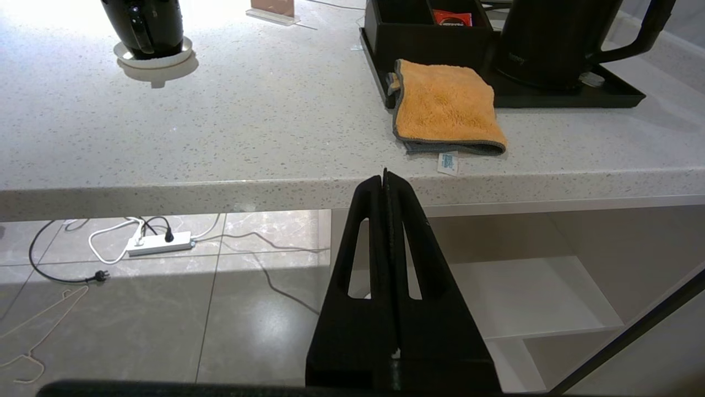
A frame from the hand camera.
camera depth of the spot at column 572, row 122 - 41 centimeters.
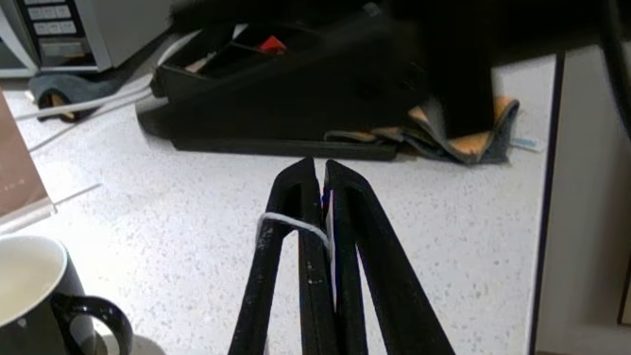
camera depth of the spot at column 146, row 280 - 48 centimeters.
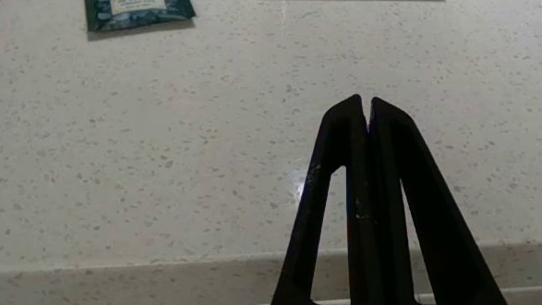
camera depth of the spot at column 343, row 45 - 42 centimeters.
